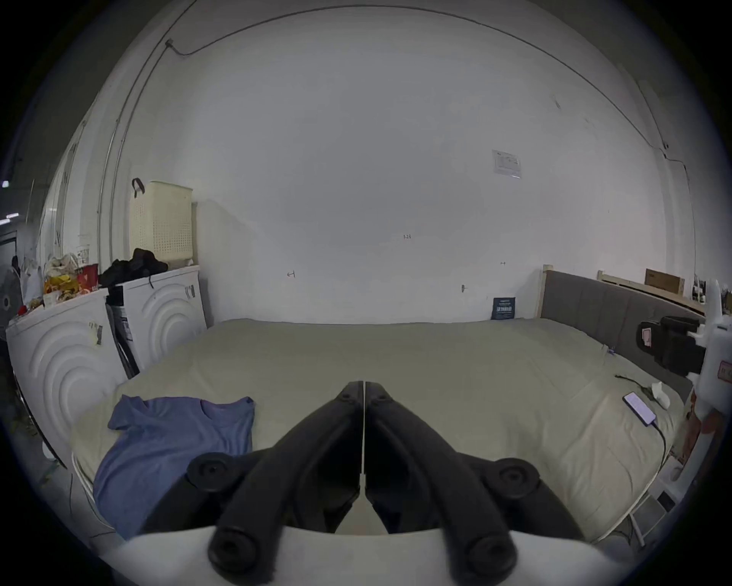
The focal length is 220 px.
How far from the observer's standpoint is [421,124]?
97.0cm

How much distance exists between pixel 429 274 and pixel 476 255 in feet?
1.011

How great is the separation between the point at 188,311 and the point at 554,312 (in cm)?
211.3

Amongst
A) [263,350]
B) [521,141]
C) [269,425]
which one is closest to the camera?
[269,425]

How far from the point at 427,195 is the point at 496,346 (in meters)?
0.831

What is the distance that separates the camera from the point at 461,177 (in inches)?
40.73

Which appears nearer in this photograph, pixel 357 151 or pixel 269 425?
pixel 269 425

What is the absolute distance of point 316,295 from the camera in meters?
1.184

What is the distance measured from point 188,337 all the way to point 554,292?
6.990 feet

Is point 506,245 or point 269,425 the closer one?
point 269,425

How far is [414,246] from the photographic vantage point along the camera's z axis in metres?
1.121

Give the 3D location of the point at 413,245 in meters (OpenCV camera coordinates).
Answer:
(0.250, -0.261, 1.120)

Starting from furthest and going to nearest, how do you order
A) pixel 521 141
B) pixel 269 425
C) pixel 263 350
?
pixel 521 141
pixel 263 350
pixel 269 425

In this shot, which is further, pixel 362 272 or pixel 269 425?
pixel 362 272

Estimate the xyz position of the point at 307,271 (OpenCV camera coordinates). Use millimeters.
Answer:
(-325, -126, 1158)

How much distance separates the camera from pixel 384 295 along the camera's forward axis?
46.28 inches

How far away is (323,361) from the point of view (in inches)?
28.80

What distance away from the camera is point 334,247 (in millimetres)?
1130

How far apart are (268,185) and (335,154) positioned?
0.419 metres

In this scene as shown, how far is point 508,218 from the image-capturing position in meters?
1.070

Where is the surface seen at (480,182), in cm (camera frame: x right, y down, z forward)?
(66.2, -64.8, 103.3)

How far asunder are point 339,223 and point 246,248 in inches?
22.53

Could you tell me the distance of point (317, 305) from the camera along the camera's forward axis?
1.195 meters
